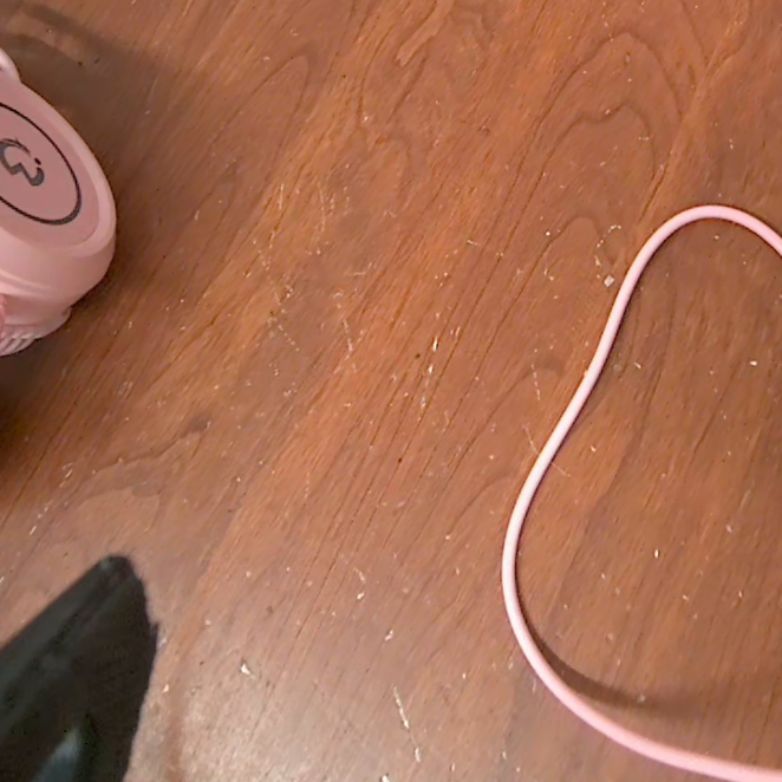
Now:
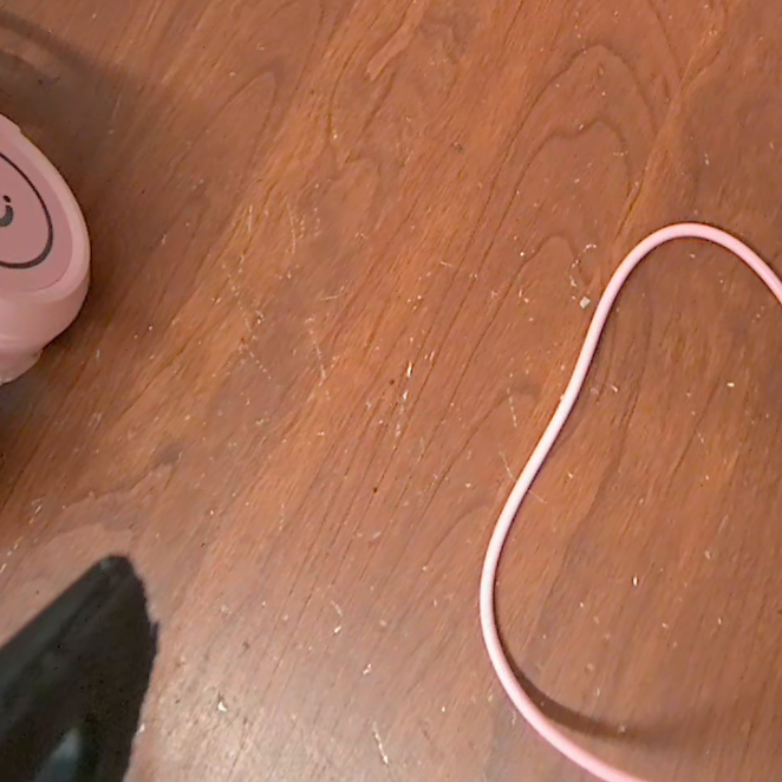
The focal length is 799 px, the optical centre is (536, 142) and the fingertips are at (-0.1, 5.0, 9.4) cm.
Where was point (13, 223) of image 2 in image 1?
[44, 184]
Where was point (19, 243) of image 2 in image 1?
[51, 202]
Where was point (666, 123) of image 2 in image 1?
[692, 109]
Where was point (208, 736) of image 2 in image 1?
[231, 698]
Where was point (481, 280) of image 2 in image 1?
[507, 258]
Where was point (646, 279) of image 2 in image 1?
[670, 259]
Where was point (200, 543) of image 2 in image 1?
[226, 510]
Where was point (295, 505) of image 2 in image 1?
[320, 474]
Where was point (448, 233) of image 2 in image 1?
[475, 212]
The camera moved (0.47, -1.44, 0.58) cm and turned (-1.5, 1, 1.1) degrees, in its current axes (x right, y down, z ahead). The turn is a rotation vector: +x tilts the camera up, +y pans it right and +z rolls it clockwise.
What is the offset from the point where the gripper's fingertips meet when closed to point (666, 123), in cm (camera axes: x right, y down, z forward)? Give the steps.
In image 1: (692, 109)
Lens distortion: small
With the camera's turn undone = (692, 109) rotated by (1.5, -1, -1.1) degrees = (677, 85)
Parallax in y = 85 − 123 = -38 px
Pixels from centre = 85 − 142 = -57 px
Depth = (focal length × move down − pixels from centre × move ahead) / parallax = (799 × (-1.44) − (-57) × 0.58) / (-38) = (-1150.56 − (-33.06)) / (-38) = -1117.5 / (-38) = 29.4 cm
Right of the camera = (x − centre x) × depth / focal length = (666 − 536) × 29.4 / 799 = 4.8 cm
Down from the camera = (y − centre y) × depth / focal length = (123 − 142) × 29.4 / 799 = -0.7 cm
Offset = (right, down, depth) − fingertips = (4.8, -0.7, 29.4) − (-0.1, 5.0, 9.4) = (4.9, -5.7, 20.0) cm
Between the fingers? no
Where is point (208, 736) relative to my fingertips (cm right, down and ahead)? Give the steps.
In image 1: (231, 698)
Lens distortion: small
With the camera's turn undone = (231, 698) rotated by (1.5, -1, -1.1) degrees = (231, 677)
Parallax in y = 677 − 736 = -59 px
Pixels from centre = 677 − 142 = 535 px
Depth = (focal length × move down − pixels from centre × move ahead) / parallax = (799 × (-1.44) − 535 × 0.58) / (-59) = (-1150.56 − 310.3) / (-59) = -1460.86 / (-59) = 24.8 cm
Right of the camera ≈ -10.1 cm
Down from the camera ≈ 17.4 cm
Offset = (right, down, depth) − fingertips = (-10.1, 17.4, 24.8) − (-0.1, 5.0, 9.4) = (-10.0, 12.4, 15.4) cm
Between the fingers? no
